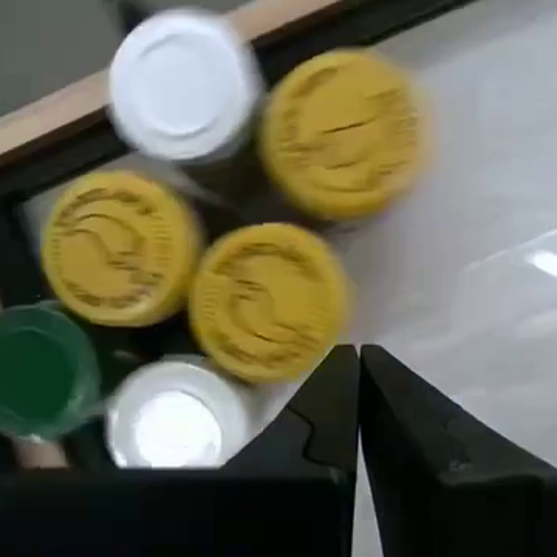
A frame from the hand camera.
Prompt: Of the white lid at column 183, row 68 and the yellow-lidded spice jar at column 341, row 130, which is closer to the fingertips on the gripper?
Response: The yellow-lidded spice jar

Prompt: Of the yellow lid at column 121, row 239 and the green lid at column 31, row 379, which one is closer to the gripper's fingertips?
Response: The yellow lid

